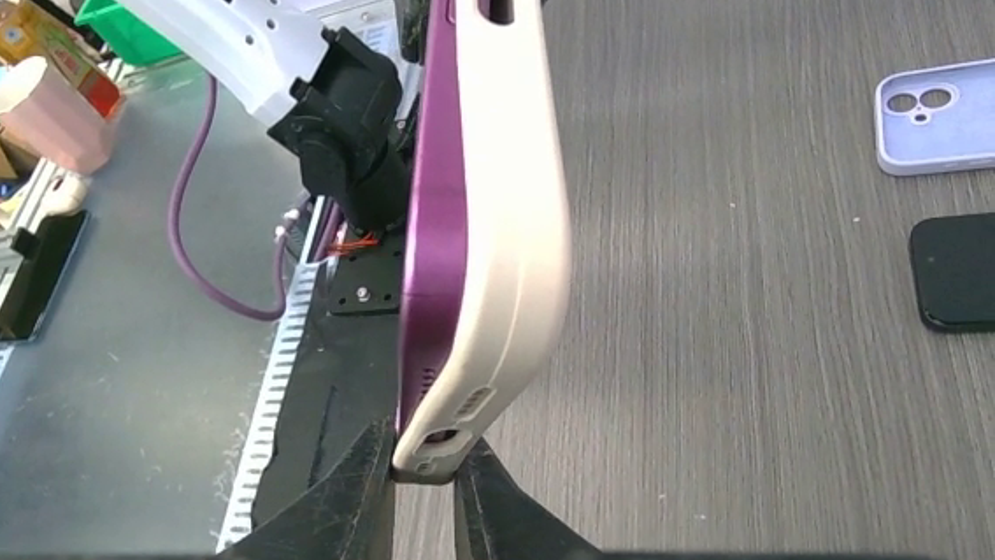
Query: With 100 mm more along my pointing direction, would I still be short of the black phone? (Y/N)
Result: Y.
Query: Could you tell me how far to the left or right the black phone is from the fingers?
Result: Maybe 286 mm to the right.
